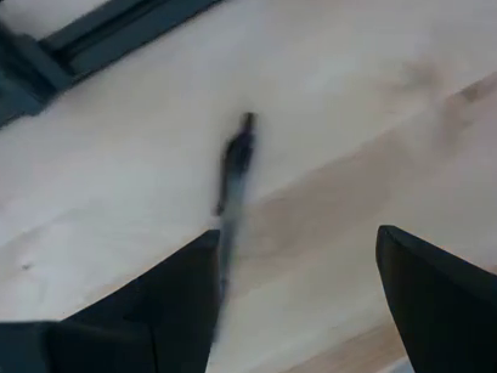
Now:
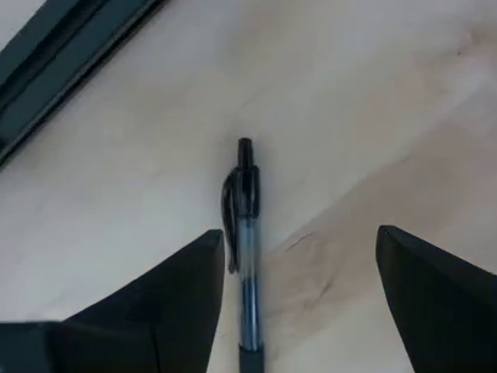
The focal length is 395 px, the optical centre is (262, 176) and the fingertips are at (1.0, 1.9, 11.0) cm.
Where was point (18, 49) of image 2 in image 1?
[103, 12]
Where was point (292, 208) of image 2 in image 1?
[271, 175]
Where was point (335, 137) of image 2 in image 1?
[312, 128]
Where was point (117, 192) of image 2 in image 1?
[142, 133]
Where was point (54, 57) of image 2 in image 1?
[127, 24]
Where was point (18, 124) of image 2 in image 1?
[91, 62]
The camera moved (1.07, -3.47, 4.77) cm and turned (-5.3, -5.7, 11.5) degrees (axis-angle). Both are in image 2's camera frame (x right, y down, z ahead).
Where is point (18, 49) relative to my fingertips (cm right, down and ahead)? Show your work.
Same point in image 1: (103, 12)
Lens distortion: small
Corrected for the turn = (103, 12) rotated by (5.3, 5.7, -11.5) degrees = (109, 7)
Parallax in x = 109 - 18 = 91 px
Pixels from centre = 109 - 262 = -153 px
Depth = (focal length * move right - pixels from centre * move ahead) / parallax = (395 * 1.07 - (-153) * 4.77) / 91 = (422.65 - (-729.81)) / 91 = 1152.46 / 91 = 12.7 cm
Right of the camera = (x - centre x) * depth / focal length = (18 - 262) * 12.7 / 395 = -7.8 cm
Down from the camera = (y - centre y) * depth / focal length = (49 - 176) * 12.7 / 395 = -4.1 cm
From the fingertips = (right, down, depth) - fingertips = (-7.8, -4.1, 12.7) - (1.0, 1.9, 11.0) = (-8.8, -6.0, 1.7) cm
Between the fingers? no
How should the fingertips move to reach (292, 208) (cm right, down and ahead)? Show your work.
Same point in image 1: (271, 175)
Lens distortion: small
Corrected for the turn = (271, 175) rotated by (5.3, 5.7, -11.5) degrees = (306, 133)
Parallax in y = 133 - 208 = -75 px
Pixels from centre = 133 - 176 = -43 px
Depth = (focal length * move down - pixels from centre * move ahead) / parallax = (395 * (-3.47) - (-43) * 4.77) / (-75) = (-1370.65 - (-205.11)) / (-75) = -1165.54 / (-75) = 15.5 cm
Right of the camera = (x - centre x) * depth / focal length = (292 - 262) * 15.5 / 395 = 1.2 cm
Down from the camera = (y - centre y) * depth / focal length = (208 - 176) * 15.5 / 395 = 1.3 cm
From the fingertips = (right, down, depth) - fingertips = (1.2, 1.3, 15.5) - (1.0, 1.9, 11.0) = (0.2, -0.6, 4.5) cm
Between the fingers? no
